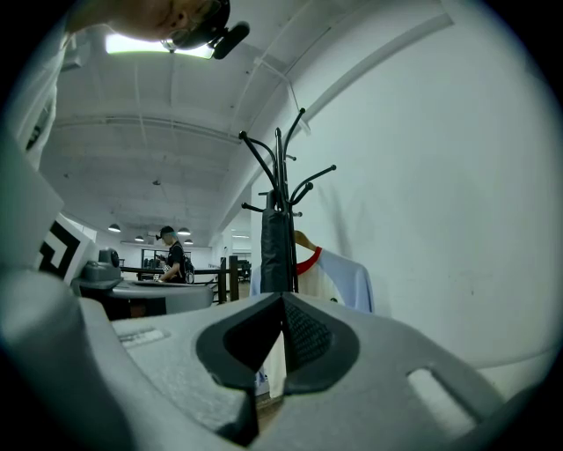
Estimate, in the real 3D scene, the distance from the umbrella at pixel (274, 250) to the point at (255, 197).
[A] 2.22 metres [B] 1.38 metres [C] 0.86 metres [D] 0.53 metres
B
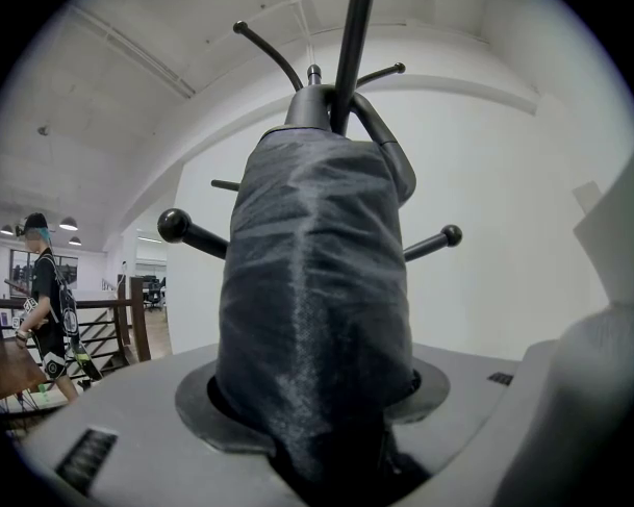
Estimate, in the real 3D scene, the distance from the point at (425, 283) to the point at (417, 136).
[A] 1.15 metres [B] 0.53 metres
B
